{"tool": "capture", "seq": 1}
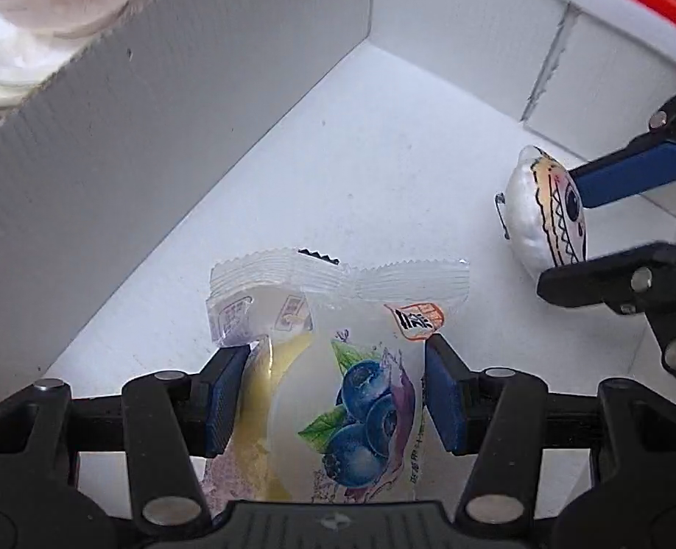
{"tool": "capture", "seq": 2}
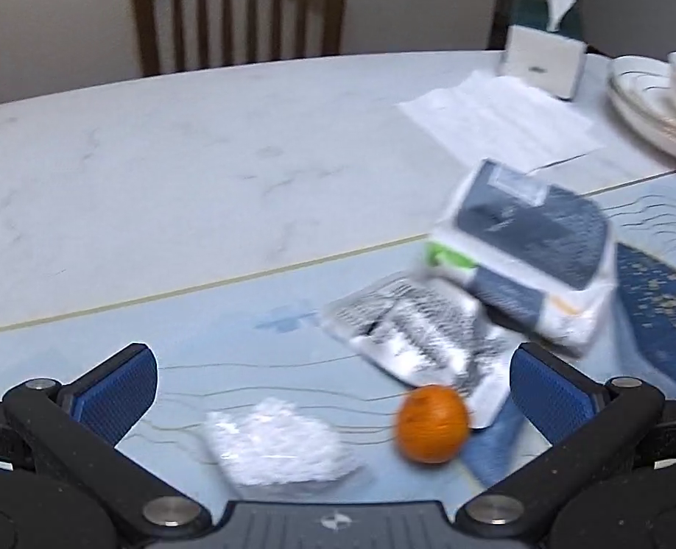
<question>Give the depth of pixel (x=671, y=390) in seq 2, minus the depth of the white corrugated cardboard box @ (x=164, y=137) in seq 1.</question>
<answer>92mm.</answer>
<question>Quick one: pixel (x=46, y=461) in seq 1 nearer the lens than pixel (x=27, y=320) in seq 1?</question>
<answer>Yes.</answer>
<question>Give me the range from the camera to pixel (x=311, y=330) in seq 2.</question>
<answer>Approximately 314mm.</answer>
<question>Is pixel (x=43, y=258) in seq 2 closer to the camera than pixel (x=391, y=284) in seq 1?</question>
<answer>No.</answer>
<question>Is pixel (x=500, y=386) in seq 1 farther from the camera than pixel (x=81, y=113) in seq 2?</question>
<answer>No.</answer>
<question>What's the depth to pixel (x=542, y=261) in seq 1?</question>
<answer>Approximately 171mm.</answer>
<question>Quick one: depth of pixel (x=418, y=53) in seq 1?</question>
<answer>Approximately 277mm.</answer>
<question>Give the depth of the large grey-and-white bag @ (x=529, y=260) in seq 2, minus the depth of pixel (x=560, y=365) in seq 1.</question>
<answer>94mm.</answer>
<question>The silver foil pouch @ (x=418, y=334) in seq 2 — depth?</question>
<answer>Approximately 296mm.</answer>
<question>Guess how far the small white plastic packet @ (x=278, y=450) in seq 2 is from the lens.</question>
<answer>Approximately 230mm.</answer>
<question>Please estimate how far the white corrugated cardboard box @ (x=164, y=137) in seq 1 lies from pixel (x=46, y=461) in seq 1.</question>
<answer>Approximately 151mm.</answer>
